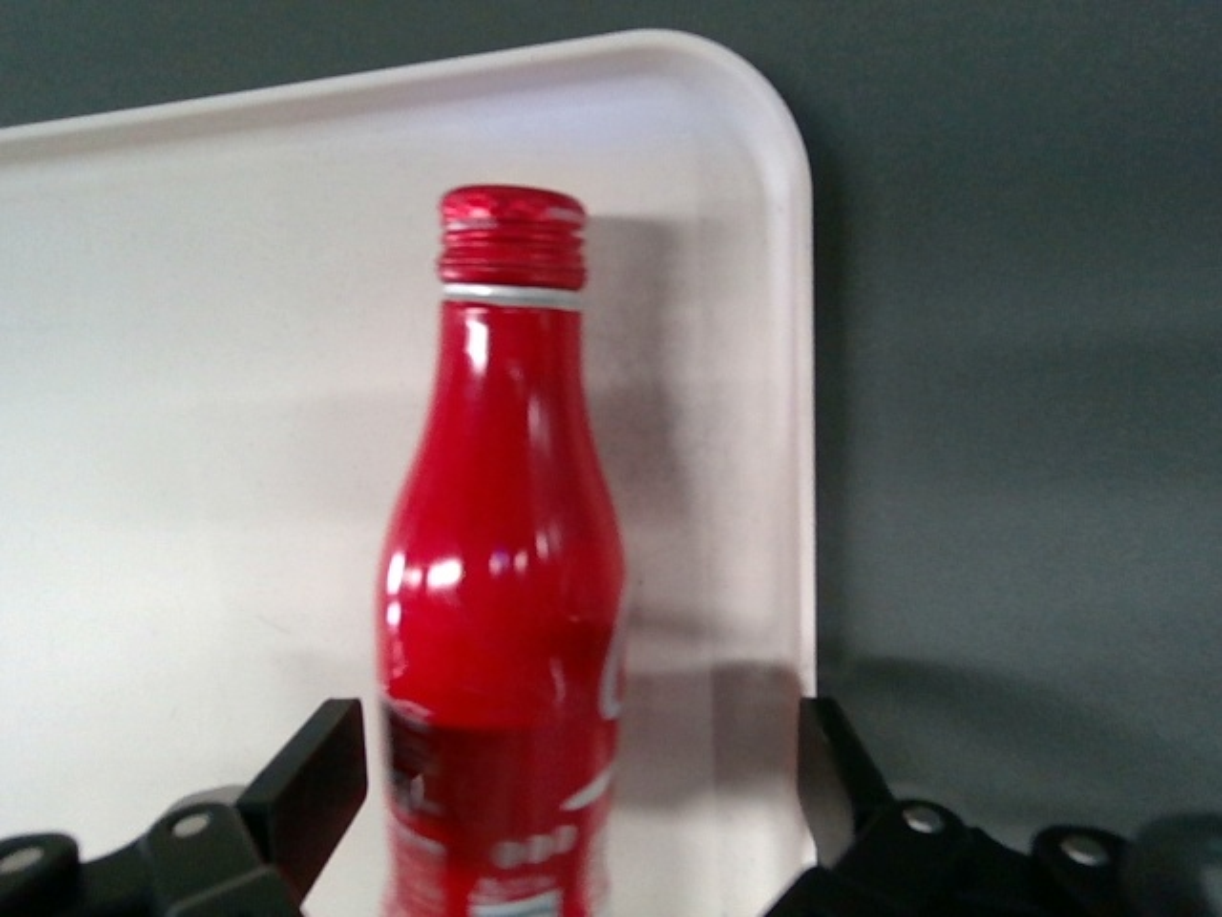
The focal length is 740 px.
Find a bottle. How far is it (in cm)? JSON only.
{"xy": [503, 558], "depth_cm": 14.2}
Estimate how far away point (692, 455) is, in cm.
17.3
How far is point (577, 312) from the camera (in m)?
0.155
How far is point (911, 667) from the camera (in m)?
0.170
